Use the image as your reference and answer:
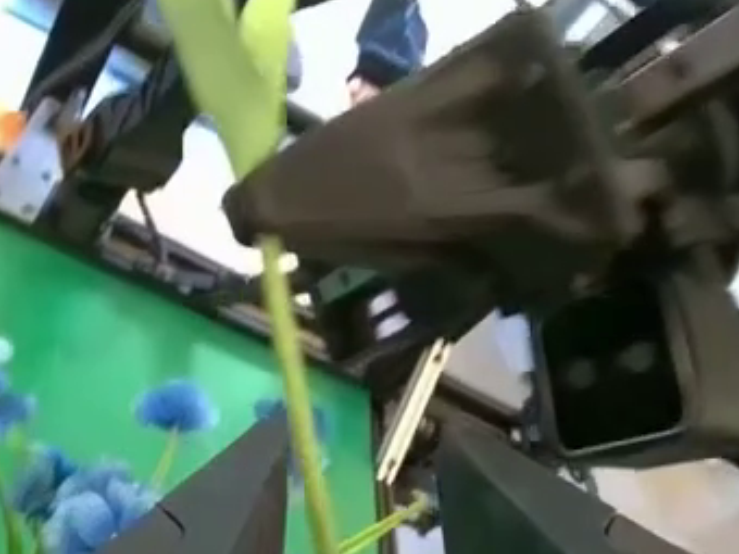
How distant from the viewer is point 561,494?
76mm

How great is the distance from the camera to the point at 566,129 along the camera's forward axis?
0.157 meters

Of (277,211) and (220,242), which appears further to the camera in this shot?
(220,242)

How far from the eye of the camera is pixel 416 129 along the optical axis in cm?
14.9

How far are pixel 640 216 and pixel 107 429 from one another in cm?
47.8

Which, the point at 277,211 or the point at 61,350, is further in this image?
the point at 61,350

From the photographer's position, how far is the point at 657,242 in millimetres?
177

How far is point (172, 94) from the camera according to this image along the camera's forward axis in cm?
52.9

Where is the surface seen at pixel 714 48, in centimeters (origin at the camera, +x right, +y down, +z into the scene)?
(7.3, -4.9, 16.2)

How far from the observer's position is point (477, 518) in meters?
0.079

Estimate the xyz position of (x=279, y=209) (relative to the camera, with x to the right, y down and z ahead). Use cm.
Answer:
(-1.8, -1.3, 13.8)

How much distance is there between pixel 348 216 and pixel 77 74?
0.707 metres

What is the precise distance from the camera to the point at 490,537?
7.5cm

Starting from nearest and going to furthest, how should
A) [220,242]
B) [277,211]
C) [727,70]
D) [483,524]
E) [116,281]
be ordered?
[483,524] < [277,211] < [727,70] < [116,281] < [220,242]

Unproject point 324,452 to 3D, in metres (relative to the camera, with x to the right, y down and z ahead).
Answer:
(-0.045, 0.173, 0.682)

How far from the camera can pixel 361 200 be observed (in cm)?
14.3

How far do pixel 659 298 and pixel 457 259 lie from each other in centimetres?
5.7

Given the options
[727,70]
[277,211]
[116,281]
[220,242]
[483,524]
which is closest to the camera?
[483,524]

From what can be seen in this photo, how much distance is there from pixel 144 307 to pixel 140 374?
0.262 feet

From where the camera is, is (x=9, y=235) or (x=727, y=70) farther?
(x=9, y=235)

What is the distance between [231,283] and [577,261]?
21.52 inches

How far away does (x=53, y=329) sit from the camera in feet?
1.861

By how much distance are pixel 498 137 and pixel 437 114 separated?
0.015m
